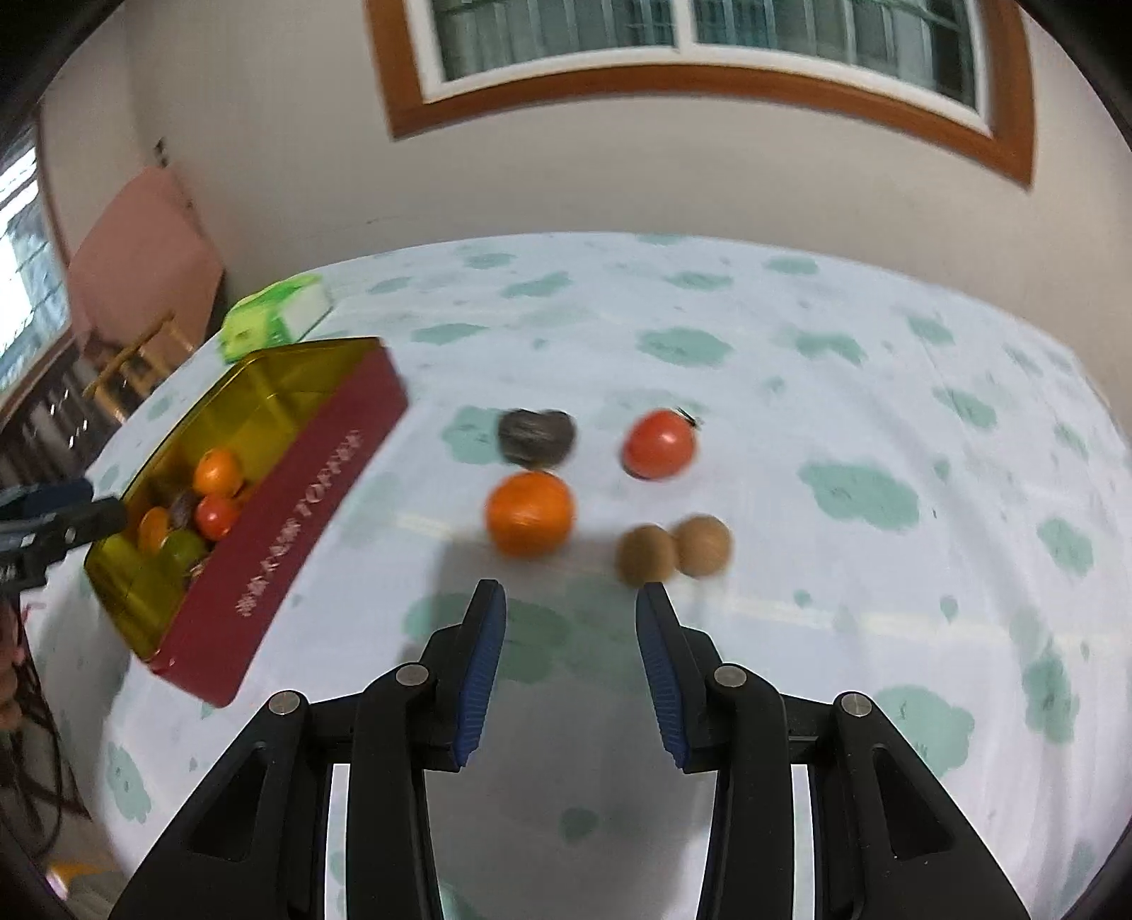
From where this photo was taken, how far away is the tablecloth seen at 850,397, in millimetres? roughly 233 millimetres
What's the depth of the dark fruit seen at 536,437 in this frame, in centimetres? roughly 20.1 centimetres
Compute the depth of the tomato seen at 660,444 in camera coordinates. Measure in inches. roughly 7.6 inches
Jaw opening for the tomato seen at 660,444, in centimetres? roughly 3.4 centimetres
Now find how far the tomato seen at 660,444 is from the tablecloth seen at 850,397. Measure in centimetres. roughly 14.9 centimetres
